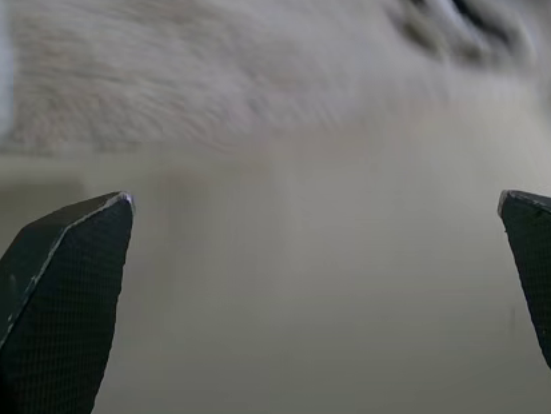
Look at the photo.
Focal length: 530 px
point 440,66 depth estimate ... 23 centimetres.
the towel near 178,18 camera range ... 14 centimetres.
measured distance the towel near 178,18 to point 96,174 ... 5 centimetres.
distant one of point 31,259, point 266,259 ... Point 266,259.
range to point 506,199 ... 10 centimetres.
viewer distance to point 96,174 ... 11 centimetres.
